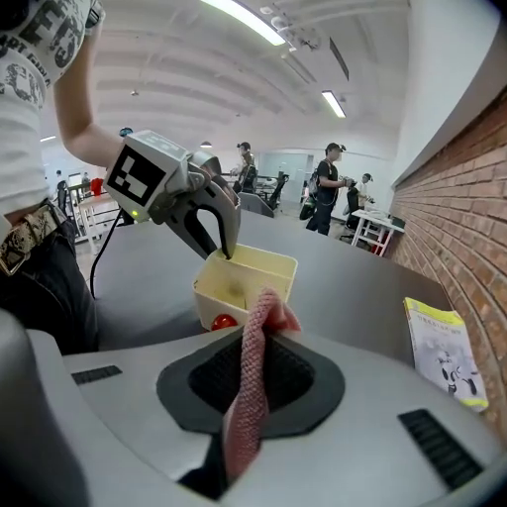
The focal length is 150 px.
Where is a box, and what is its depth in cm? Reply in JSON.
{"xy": [254, 269], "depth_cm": 21.2}
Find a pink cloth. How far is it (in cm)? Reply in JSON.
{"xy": [252, 381], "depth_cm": 7.3}
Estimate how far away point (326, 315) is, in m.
0.26
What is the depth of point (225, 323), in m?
0.17
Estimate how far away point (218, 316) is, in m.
0.17
